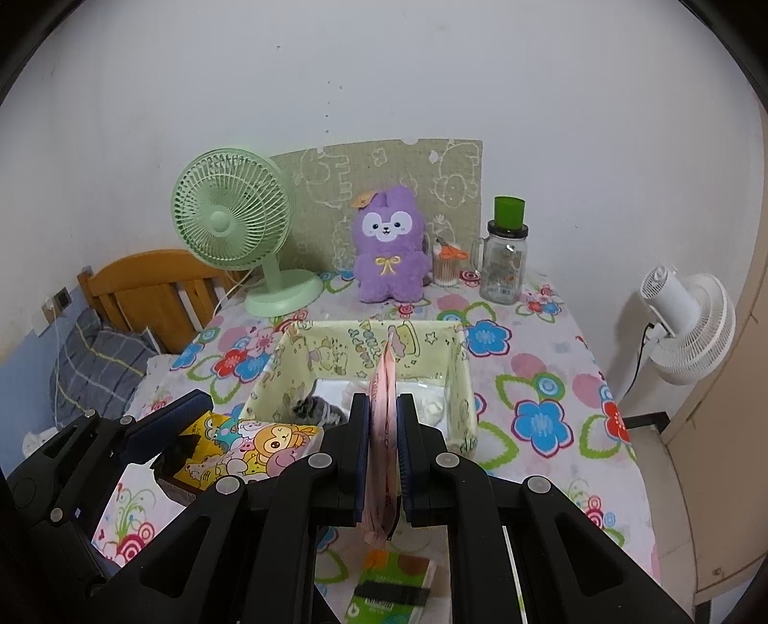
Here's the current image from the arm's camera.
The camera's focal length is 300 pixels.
Sorting items by how far they are from the camera, closest first, does the purple plush come after the thin pink wipes pack? Answer: yes
After a quarter turn clockwise of the image, which of the purple plush or the thin pink wipes pack lies closer to the right edge? Answer: the purple plush
Say the green desk fan is blown rightward. Does it drift toward the edge or the middle of the image? Answer: the middle
From the camera's view, would pushing the thin pink wipes pack on its left side make it slide toward the green desk fan? Answer: no
Pulled directly away from the camera, would the thin pink wipes pack lead the way ahead of the cotton-swab cup? Answer: no
